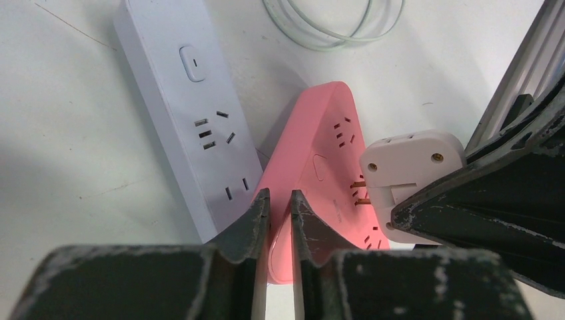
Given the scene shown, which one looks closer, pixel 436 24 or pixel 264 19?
pixel 264 19

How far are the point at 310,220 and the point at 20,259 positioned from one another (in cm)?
15.3

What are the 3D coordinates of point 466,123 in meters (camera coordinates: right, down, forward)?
(0.198, -0.040, 0.311)

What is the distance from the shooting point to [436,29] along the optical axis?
27.8 cm

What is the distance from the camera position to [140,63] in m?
0.133

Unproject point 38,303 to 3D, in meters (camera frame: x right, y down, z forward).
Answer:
(-0.026, 0.015, 0.030)

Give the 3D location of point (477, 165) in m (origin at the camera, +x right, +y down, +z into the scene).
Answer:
(0.090, 0.002, 0.133)

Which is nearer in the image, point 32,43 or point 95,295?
point 95,295

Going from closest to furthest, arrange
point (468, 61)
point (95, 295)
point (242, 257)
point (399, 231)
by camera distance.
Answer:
point (95, 295), point (242, 257), point (399, 231), point (468, 61)

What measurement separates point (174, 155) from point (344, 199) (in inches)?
4.17

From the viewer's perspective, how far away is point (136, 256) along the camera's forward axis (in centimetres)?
3.4

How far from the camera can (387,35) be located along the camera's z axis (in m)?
0.249

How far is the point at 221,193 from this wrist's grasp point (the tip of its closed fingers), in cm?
3.3

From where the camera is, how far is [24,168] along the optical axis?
143 millimetres

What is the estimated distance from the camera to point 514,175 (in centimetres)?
12.0

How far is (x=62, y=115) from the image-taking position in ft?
0.488

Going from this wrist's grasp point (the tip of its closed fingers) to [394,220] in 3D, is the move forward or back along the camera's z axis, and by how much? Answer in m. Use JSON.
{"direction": "forward", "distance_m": 0.020}

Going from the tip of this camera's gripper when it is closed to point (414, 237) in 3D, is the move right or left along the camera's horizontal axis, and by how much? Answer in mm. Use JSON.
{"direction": "right", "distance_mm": 79}

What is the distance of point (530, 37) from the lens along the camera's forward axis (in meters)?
0.361

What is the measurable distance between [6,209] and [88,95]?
0.068m

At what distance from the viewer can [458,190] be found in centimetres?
13.8

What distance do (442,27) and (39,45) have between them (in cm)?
32.1

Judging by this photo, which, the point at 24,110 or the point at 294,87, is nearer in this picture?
the point at 24,110

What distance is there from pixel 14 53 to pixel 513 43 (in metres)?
0.467

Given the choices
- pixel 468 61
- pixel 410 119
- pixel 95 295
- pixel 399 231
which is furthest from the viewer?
pixel 468 61

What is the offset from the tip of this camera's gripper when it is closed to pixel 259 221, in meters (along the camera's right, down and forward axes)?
(-0.007, 0.002, -0.049)

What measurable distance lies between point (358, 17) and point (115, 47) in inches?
7.11
